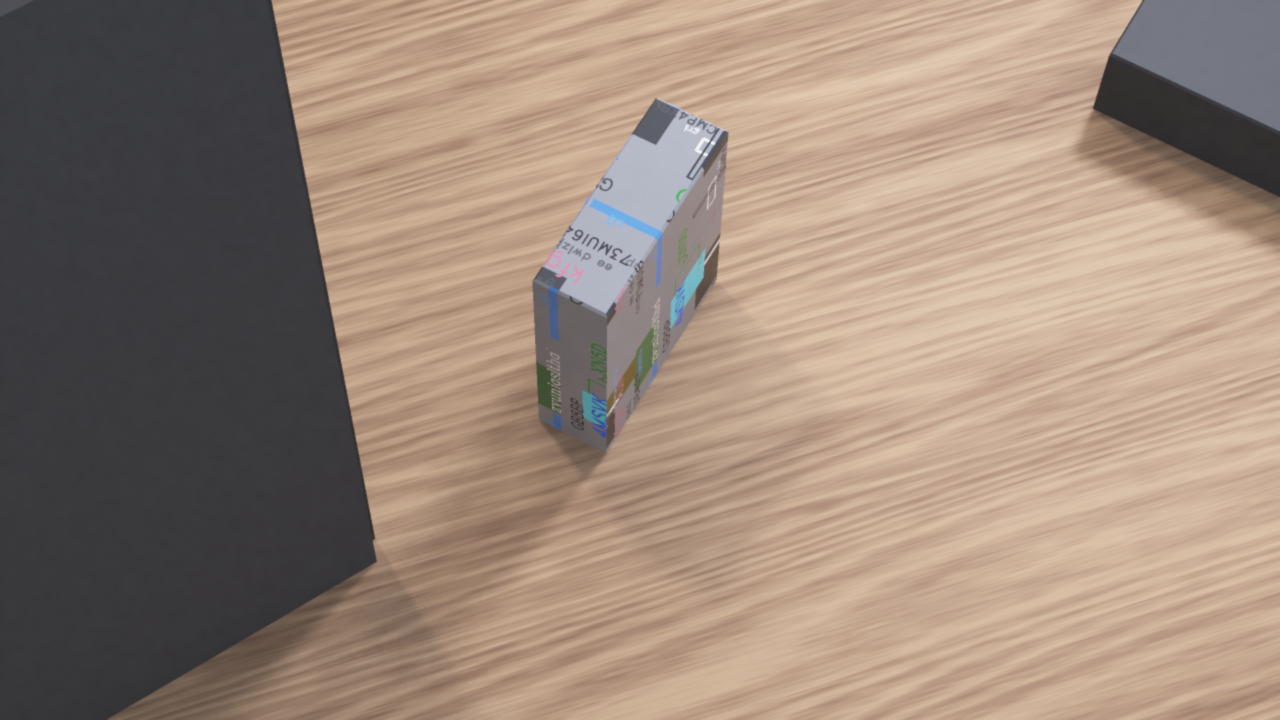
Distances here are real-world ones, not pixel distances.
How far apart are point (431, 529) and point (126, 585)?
0.387 feet

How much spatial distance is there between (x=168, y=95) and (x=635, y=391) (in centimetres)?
28.5

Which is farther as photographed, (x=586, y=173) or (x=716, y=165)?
(x=586, y=173)

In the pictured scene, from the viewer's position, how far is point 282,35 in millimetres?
855

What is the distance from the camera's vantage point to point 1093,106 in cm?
84.3

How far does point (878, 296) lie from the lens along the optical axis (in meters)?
0.81

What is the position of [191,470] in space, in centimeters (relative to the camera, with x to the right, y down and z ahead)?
(-11.7, 2.9, 64.8)

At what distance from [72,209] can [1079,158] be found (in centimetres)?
41.0

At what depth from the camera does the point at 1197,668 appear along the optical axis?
29.47 inches

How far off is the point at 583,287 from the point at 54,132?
0.751ft

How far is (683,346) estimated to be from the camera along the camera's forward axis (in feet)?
2.62

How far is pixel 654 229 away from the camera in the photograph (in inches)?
28.22

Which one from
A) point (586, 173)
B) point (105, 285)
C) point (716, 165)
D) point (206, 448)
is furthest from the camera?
point (586, 173)

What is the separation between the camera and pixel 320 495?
70.3 cm

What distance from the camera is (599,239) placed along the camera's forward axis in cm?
71.5

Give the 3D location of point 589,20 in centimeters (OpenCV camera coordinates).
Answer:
(-1.7, -11.8, 86.0)

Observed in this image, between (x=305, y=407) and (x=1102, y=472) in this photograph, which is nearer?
(x=305, y=407)

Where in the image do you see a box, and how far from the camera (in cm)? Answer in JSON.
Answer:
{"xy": [629, 274], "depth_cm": 71.0}
